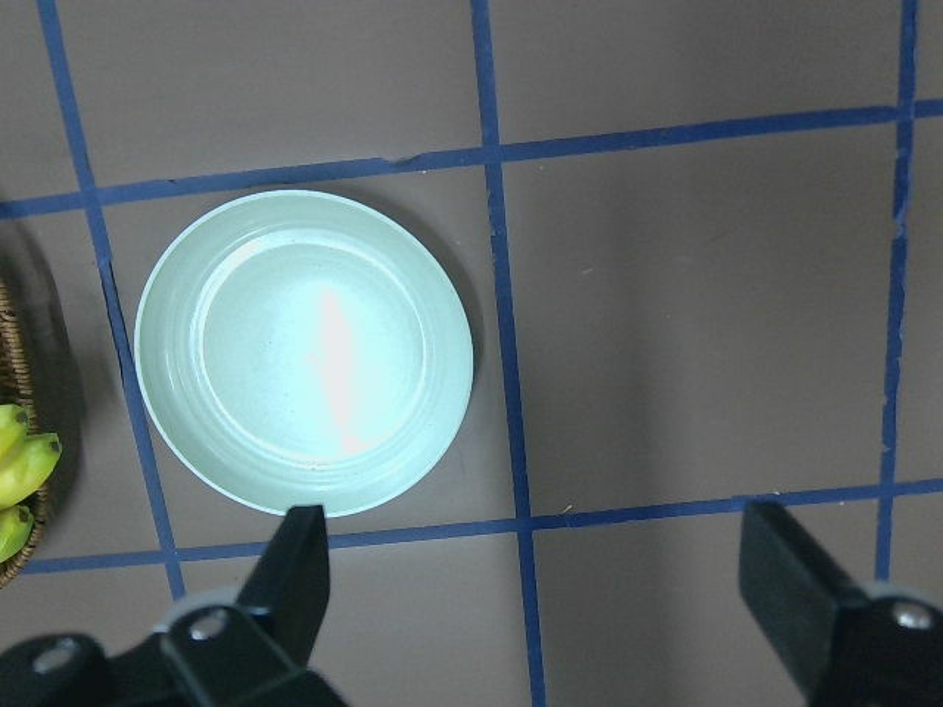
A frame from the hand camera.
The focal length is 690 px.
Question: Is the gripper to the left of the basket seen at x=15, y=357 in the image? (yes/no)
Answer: No.

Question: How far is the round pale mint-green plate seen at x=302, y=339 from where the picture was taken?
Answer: 42.0 centimetres.

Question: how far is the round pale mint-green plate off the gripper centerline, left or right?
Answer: Left: 12.7 centimetres.

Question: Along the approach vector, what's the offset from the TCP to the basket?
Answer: 23.0 centimetres.

